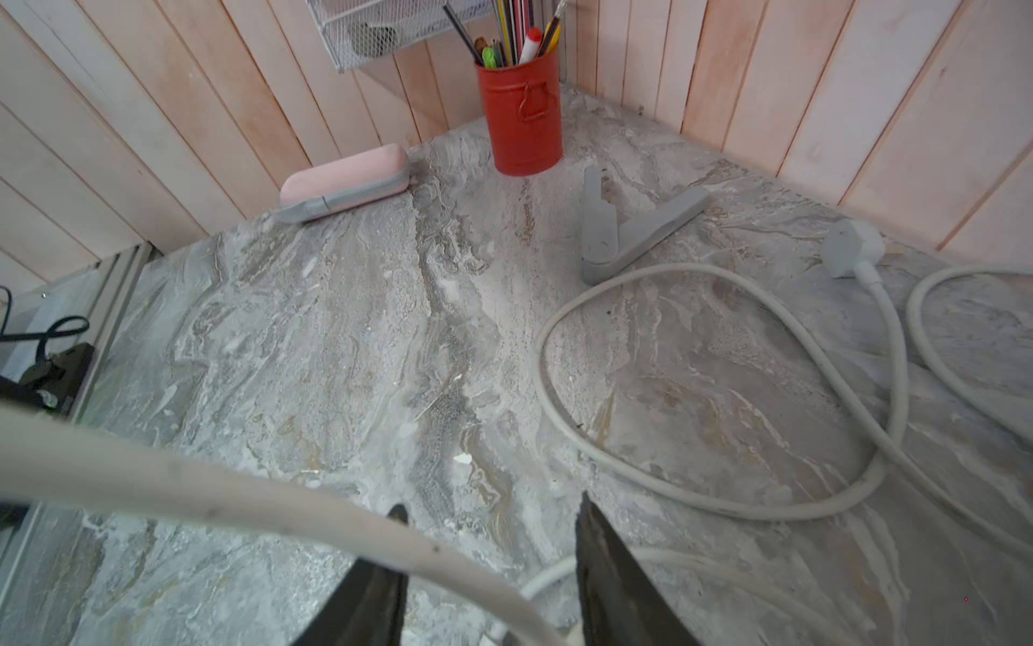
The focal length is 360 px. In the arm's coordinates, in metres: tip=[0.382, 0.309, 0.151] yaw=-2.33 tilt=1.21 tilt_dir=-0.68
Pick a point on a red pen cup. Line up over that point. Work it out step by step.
Red pen cup: pixel (525, 112)
Spot straight below the gripper: (545, 599)
Gap right in the picture: about 0.018 m, ignoring height (the point only appears left of the landing spot because of the viewpoint)
Gap up in the picture: about 0.405 m
Picture right, in the arm's axes = (cos(yaw), sin(yaw)) = (cos(-2.33), sin(-2.33)) = (-0.688, -0.725)
Picture up, in the arm's axes = (-sin(yaw), cos(yaw)) = (0.725, -0.688)
Move = gap right * picture right + gap up * picture up = 0.018 * (-0.688, -0.725) + 0.405 * (0.725, -0.688) = (0.281, -0.292) m
Target = tip + move = (0.382, 0.309) + (0.281, -0.292) = (0.663, 0.017) m
Distance to move = sqrt(0.281^2 + (-0.292)^2) = 0.405 m
Lined up before moving (within 0.02 m)? 0.405 >= 0.02, so no
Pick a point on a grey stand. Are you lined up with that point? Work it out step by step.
Grey stand: pixel (630, 229)
Spot straight below the gripper: (545, 599)
Gap right in the picture: about 0.098 m
Gap up in the picture: about 0.248 m
Picture right, in the arm's axes = (cos(yaw), sin(yaw)) = (cos(-2.33), sin(-2.33)) = (-0.688, -0.725)
Picture up, in the arm's axes = (-sin(yaw), cos(yaw)) = (0.725, -0.688)
Move = gap right * picture right + gap up * picture up = 0.098 * (-0.688, -0.725) + 0.248 * (0.725, -0.688) = (0.112, -0.242) m
Target = tip + move = (0.382, 0.309) + (0.112, -0.242) = (0.494, 0.067) m
Distance to move = sqrt(0.112^2 + (-0.242)^2) = 0.267 m
Lined up (within 0.02 m)? 0.267 >= 0.02, so no
